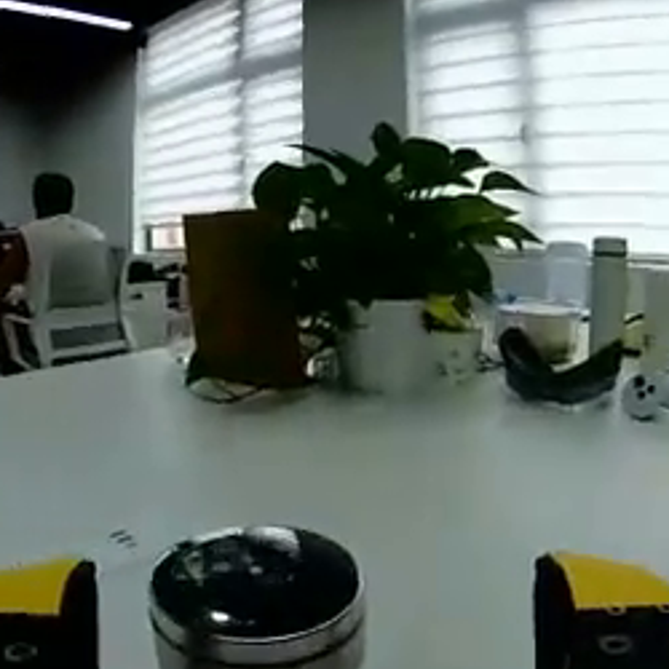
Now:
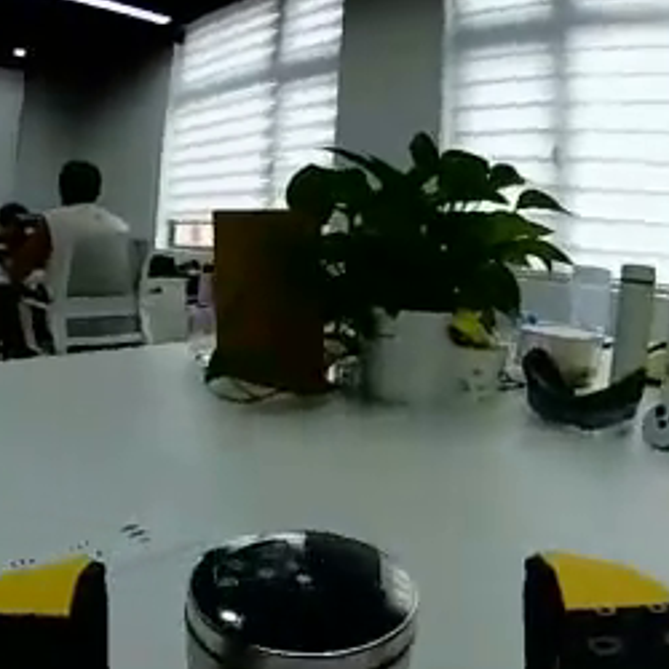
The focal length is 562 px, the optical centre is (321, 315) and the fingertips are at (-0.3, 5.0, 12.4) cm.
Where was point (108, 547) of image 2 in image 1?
[96, 552]
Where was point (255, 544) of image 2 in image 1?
[214, 540]
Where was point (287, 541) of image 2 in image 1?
[244, 536]
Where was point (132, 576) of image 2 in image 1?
[119, 580]
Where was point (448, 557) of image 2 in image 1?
[428, 543]
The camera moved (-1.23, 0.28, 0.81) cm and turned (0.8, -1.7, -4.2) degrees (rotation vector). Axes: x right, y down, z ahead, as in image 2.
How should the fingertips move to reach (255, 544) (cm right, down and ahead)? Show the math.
Same point in image 1: (214, 540)
Lens distortion: too large to triangulate
Depth by eye ≈ 13.2 cm
Right of the camera ≈ -1.7 cm
Down from the camera ≈ 5.7 cm
From the fingertips = (right, down, depth) − fingertips = (-1.7, 5.7, 13.2) − (-0.3, 5.0, 12.4) = (-1.4, 0.7, 0.8) cm
Between the fingers? maybe
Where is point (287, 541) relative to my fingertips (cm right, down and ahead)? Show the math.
Same point in image 1: (244, 536)
Lens distortion: too large to triangulate
Depth by eye ≈ 13.4 cm
Right of the camera ≈ -0.9 cm
Down from the camera ≈ 5.7 cm
From the fingertips = (right, down, depth) − fingertips = (-0.9, 5.7, 13.4) − (-0.3, 5.0, 12.4) = (-0.6, 0.7, 1.0) cm
Between the fingers? maybe
